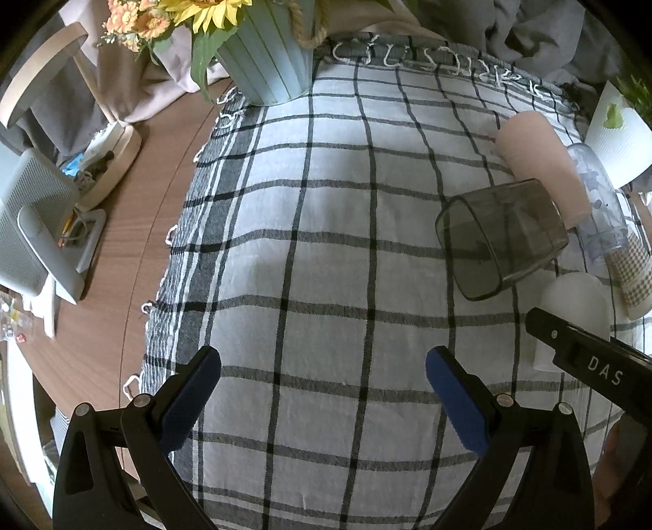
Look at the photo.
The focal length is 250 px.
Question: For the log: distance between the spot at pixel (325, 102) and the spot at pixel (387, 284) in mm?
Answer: 233

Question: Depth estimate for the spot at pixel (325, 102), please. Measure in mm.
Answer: 248

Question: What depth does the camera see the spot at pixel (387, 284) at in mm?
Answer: 171

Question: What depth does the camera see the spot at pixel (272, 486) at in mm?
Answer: 133

